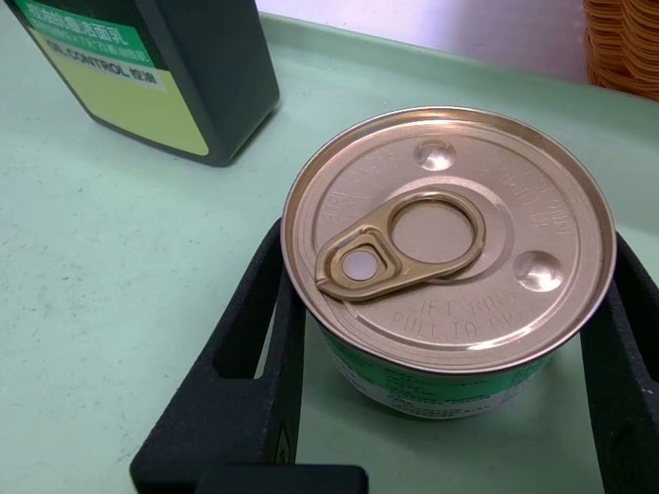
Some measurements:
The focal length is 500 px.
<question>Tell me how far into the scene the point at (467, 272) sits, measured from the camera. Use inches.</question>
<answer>4.1</answer>
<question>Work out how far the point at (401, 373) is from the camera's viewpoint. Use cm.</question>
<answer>9.9</answer>
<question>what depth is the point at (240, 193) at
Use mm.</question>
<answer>178</answer>
